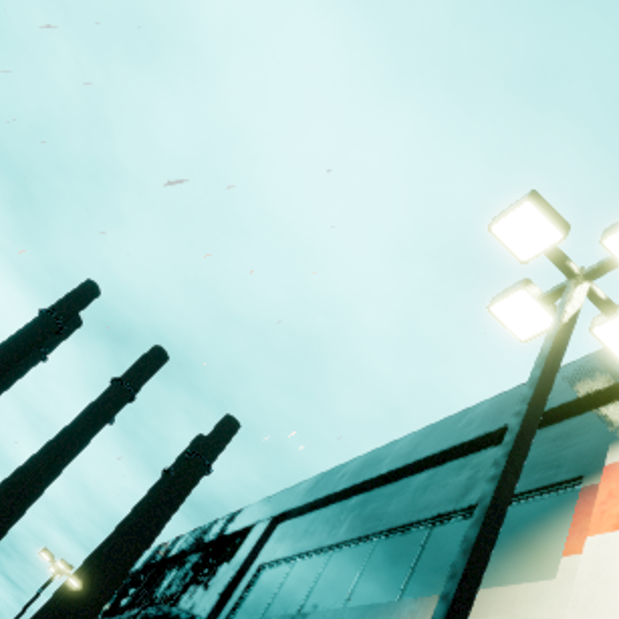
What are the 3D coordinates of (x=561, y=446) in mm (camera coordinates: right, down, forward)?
(3453, 1873, 9048)

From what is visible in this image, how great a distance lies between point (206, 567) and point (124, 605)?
6.70 meters

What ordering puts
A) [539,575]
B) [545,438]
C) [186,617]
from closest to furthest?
[539,575], [545,438], [186,617]

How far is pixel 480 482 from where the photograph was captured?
1002cm

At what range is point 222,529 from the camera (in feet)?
62.4

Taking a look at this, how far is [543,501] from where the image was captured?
8.68 m

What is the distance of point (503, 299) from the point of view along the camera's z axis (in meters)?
8.44

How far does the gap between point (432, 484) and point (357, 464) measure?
3102mm

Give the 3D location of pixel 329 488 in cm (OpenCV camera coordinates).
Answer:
(43, 392, 1438)

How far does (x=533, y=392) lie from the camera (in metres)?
6.39

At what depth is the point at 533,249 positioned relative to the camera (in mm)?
7786

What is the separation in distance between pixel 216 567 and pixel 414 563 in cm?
889

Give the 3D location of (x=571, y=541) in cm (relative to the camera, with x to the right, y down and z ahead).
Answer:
(294, 260, 747)

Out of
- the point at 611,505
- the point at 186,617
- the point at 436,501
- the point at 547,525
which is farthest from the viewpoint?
the point at 186,617

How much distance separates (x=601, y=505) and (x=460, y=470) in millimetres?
3745

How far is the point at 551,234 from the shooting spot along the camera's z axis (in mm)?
7556

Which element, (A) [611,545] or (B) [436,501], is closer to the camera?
(A) [611,545]

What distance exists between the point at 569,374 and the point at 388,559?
13.7ft

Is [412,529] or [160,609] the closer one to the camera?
[412,529]

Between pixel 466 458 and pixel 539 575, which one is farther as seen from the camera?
pixel 466 458

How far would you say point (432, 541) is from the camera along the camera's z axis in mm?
10109

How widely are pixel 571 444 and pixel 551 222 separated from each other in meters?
3.26

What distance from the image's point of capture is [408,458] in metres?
12.2
